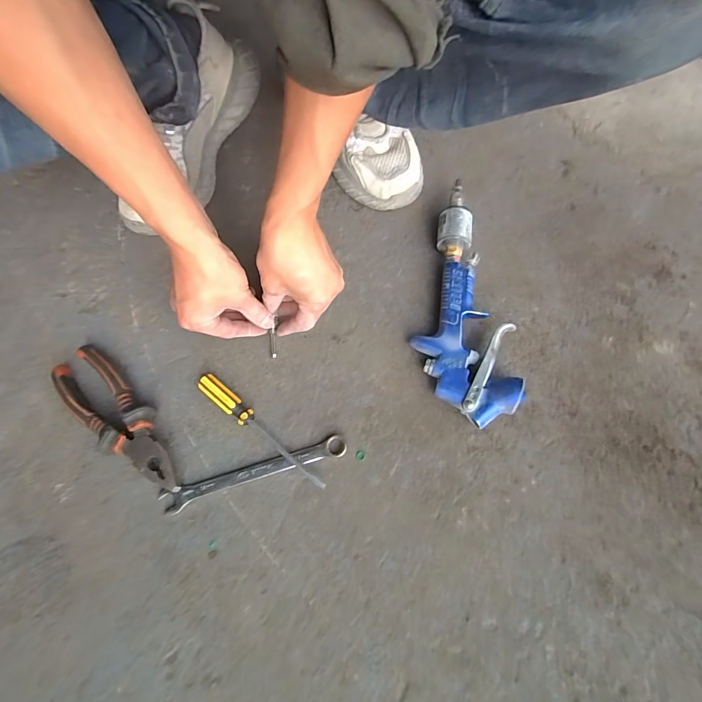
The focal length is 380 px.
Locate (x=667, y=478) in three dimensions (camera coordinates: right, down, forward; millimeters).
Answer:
(293, 118, 355)

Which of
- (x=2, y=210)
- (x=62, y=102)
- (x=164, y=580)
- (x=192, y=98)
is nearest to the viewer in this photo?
(x=62, y=102)

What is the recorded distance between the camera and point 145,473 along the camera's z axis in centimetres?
35.8

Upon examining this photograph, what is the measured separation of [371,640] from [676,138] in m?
0.68

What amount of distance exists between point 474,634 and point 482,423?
175 millimetres

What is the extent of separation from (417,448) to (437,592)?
0.403 feet

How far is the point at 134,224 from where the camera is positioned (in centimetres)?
46.2

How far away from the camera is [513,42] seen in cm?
22.9

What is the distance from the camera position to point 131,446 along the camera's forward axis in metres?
0.37

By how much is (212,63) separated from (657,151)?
0.56 metres

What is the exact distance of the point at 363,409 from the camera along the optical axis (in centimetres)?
39.5

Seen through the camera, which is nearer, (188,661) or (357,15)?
(357,15)

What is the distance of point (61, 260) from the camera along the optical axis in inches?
18.88

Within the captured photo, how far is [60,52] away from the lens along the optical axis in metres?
0.22

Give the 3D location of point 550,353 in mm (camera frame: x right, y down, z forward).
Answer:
(211, 3, 405)

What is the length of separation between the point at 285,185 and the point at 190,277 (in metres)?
0.11

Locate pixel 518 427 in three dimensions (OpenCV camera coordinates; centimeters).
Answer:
(16.6, 7.6, 38.0)

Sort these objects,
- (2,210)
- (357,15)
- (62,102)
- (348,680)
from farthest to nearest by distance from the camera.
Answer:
(2,210) > (348,680) > (62,102) > (357,15)

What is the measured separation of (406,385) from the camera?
40.2 cm

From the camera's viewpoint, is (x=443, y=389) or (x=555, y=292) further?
(x=555, y=292)

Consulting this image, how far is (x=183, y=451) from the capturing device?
1.261 ft

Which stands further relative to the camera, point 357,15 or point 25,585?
point 25,585

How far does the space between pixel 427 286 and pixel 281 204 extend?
19.9 cm
